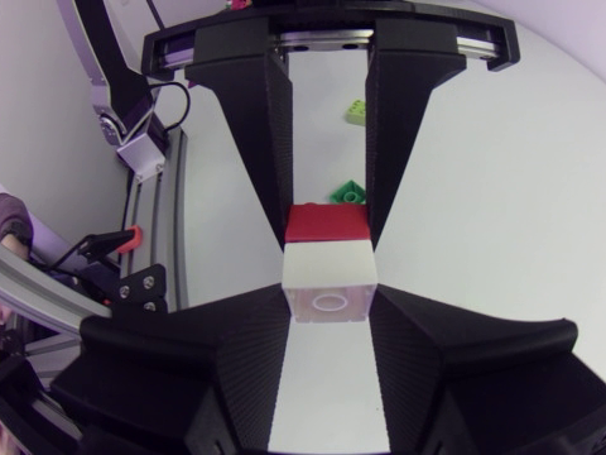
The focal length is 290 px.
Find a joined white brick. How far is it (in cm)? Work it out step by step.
Position in the image: (328, 281)
Edge pixels: (283, 281), (376, 281)
Span in pixels = 376 − 283 = 93 px
Actual span ≈ 3.4 cm
Distance = focal length × actual span ÷ span in pixels = 290 × 3.4 ÷ 93 = 10.6 cm
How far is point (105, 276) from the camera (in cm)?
27.8
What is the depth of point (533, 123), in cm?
33.4
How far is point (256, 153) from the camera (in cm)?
9.6
